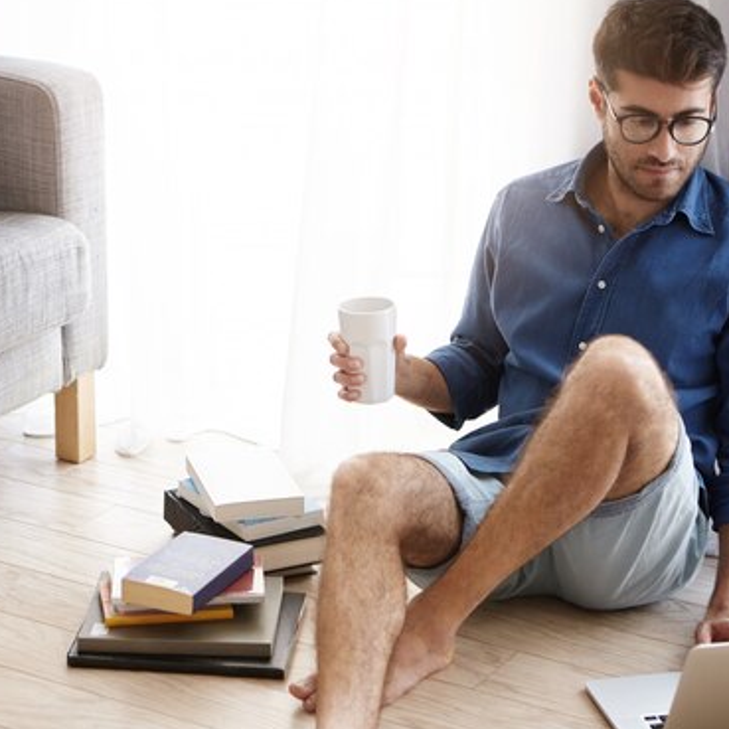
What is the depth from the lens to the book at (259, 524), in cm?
261.3
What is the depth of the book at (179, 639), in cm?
236.9
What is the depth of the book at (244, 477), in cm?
264.3
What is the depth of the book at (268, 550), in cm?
263.3
